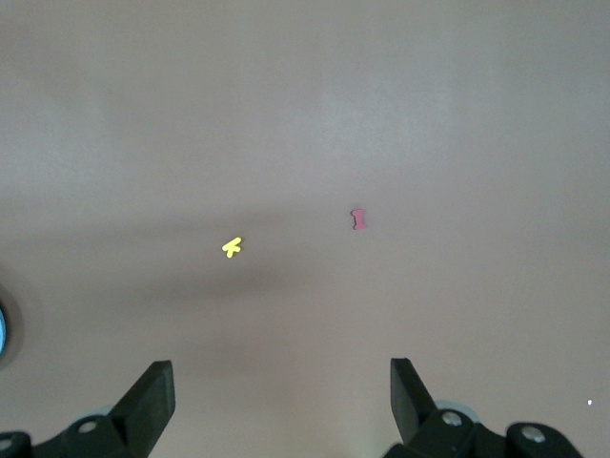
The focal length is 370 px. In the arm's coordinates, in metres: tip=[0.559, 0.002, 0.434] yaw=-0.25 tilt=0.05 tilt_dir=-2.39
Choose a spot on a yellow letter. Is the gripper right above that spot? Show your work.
Yellow letter: pixel (231, 248)
Where the gripper would land: (305, 224)
Error right in the picture ≈ -0.120 m
Error up in the picture ≈ -0.038 m
Picture right, in the arm's axes = (cos(yaw), sin(yaw)) = (cos(-0.25), sin(-0.25)) = (0.969, -0.247)
Picture up, in the arm's axes = (-sin(yaw), cos(yaw)) = (0.247, 0.969)
Move = error right · picture right + error up · picture up = -0.120 · (0.969, -0.247) + (-0.038) · (0.247, 0.969) = (-0.126, -0.007) m
Goal = tip + move = (0.559, 0.002) + (-0.126, -0.007) = (0.433, -0.005) m
Length of the move = √((-0.126)² + (-0.007)²) = 0.126 m
Lined up (within 0.02 m)? 0.126 ≥ 0.02, so no
